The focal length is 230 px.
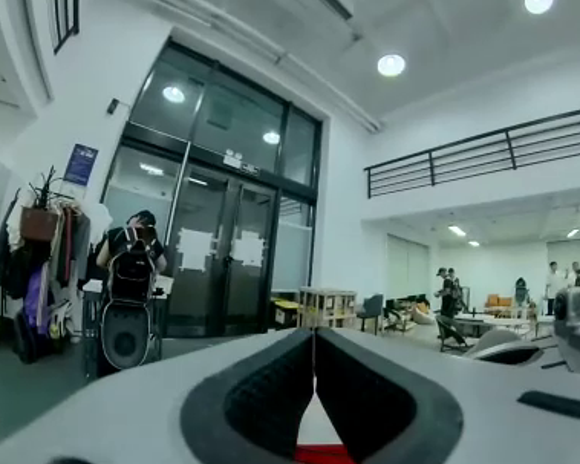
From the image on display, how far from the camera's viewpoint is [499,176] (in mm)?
2885

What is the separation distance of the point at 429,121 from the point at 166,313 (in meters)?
5.910

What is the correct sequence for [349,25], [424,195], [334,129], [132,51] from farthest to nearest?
[334,129], [424,195], [349,25], [132,51]

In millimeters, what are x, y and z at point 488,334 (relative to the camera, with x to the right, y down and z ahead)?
(1215, 666, 1088)

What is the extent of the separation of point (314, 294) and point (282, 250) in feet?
4.763

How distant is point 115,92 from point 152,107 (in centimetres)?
60.9

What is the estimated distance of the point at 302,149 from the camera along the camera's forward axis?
15.185 feet

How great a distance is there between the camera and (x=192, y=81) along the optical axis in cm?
321.3

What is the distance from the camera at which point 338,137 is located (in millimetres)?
4776

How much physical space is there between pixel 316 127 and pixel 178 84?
2988mm

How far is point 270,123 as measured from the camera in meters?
4.164

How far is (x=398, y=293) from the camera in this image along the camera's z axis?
5.631 m

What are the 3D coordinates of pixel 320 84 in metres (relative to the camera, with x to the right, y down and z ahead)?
(0.576, -2.953, 4.101)

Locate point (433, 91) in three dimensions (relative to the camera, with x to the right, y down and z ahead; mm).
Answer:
(3139, -3105, 4010)

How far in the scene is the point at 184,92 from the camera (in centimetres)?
314.2

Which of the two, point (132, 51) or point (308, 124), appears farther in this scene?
point (308, 124)

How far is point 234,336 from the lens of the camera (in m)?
3.420

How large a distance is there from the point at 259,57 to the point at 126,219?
137.45 inches

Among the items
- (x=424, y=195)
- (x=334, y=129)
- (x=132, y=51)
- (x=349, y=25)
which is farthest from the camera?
(x=334, y=129)

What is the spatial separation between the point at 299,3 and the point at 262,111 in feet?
6.559

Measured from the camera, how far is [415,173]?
13.862 ft

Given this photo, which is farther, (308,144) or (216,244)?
(308,144)
